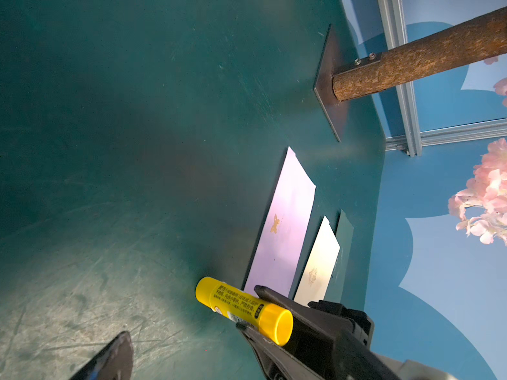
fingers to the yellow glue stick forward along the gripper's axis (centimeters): 6.2
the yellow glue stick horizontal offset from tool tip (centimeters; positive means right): +0.4
